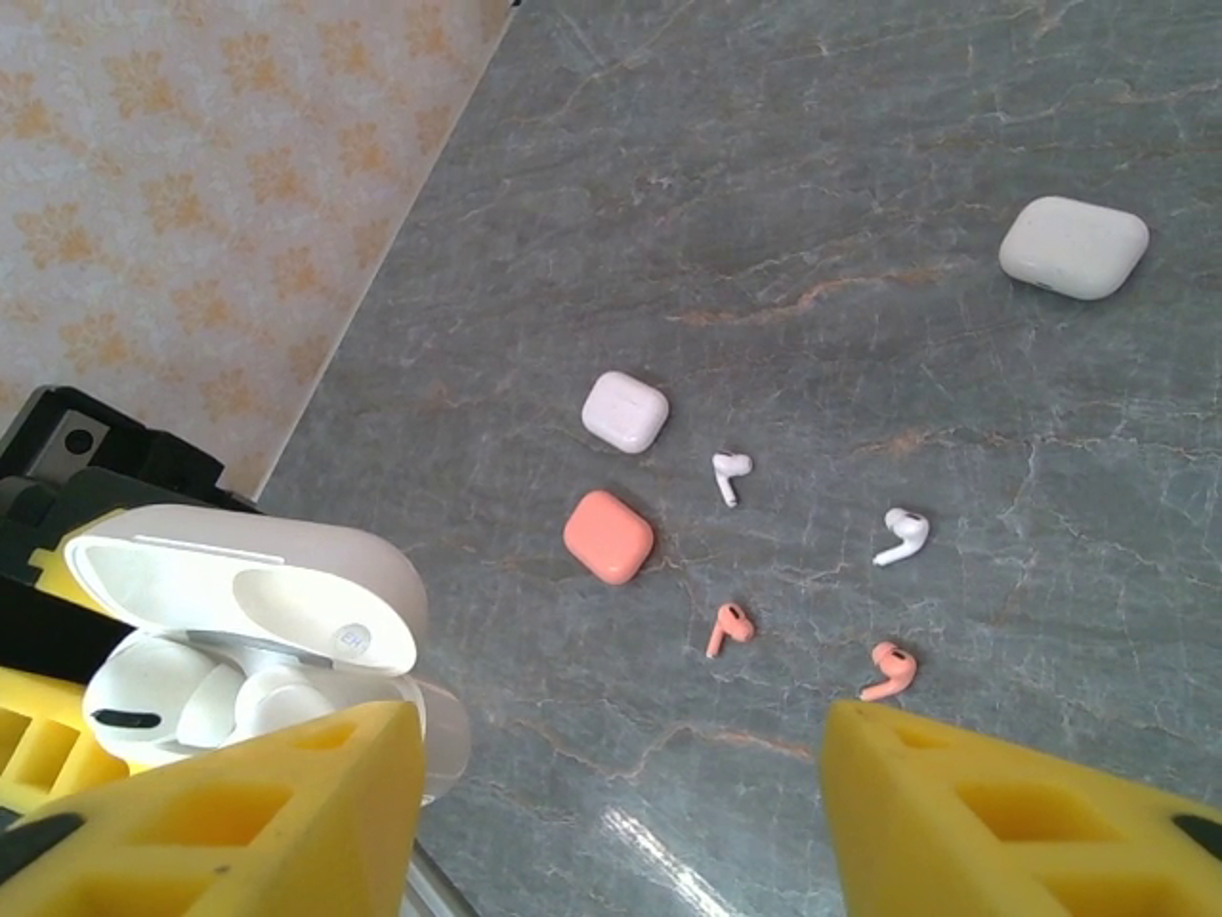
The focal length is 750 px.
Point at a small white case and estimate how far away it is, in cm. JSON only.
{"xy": [625, 411], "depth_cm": 47.9}
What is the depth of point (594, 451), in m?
0.508
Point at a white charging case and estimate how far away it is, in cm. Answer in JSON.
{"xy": [1066, 247], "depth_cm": 36.0}
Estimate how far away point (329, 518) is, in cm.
65.2
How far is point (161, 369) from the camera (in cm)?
70.3
